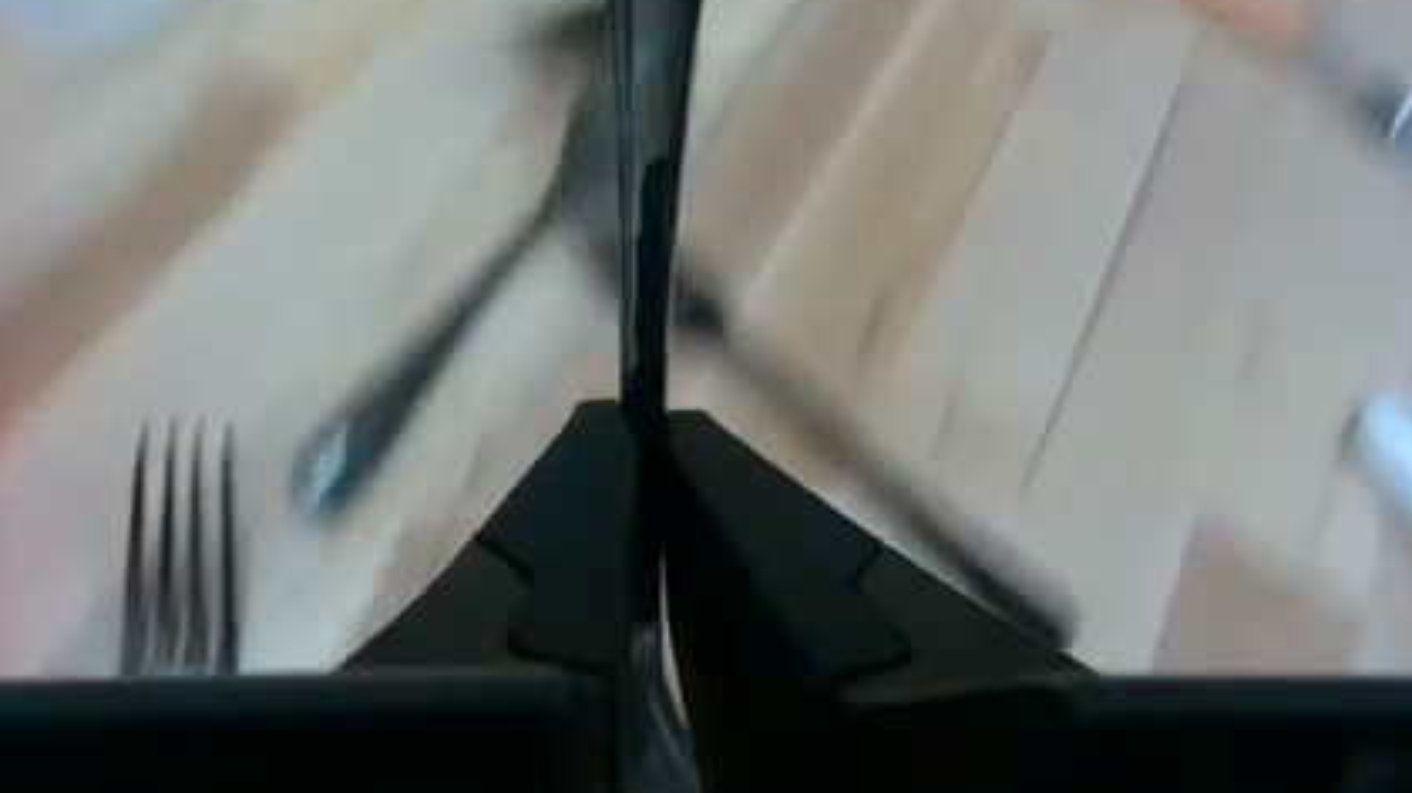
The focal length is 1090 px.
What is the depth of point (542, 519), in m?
0.080
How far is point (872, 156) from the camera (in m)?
0.335
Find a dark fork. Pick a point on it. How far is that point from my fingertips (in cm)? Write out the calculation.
Where the fingertips would meet: at (646, 460), depth ≈ 11.0 cm
Dark fork: at (179, 549), depth ≈ 25.3 cm
Forward = object depth - fingertip depth = 25.3 - 11.0 = 14.3 cm
Right of the fingertips ≈ -9.5 cm
Down from the fingertips ≈ 4.6 cm
Total distance = sqrt(forward^2 + right^2 + down^2) = sqrt(14.3^2 + (-9.5)^2 + 4.6^2) = 17.8 cm
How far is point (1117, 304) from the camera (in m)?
0.320
